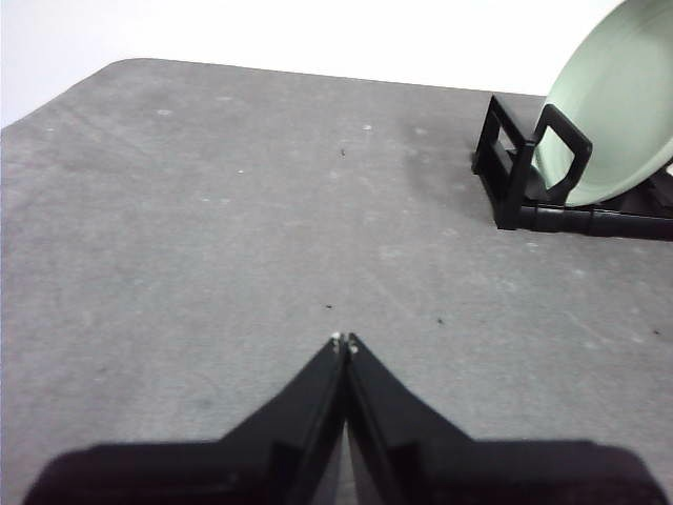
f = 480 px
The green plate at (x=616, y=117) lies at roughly 17 inches from the camera.
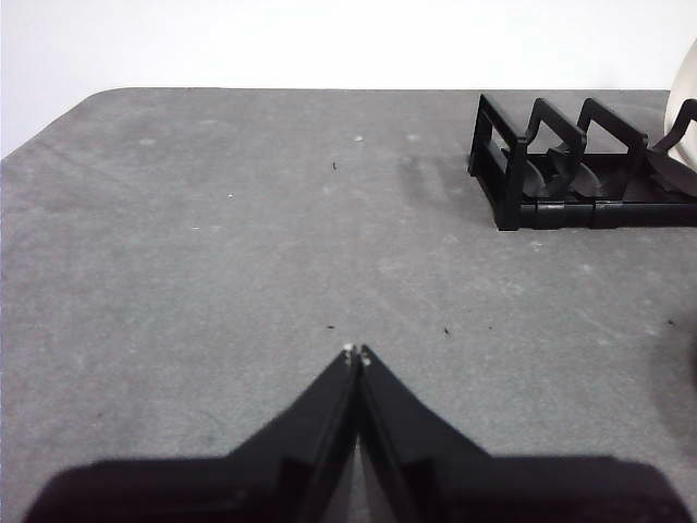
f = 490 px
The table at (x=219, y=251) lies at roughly 15 inches from the camera.
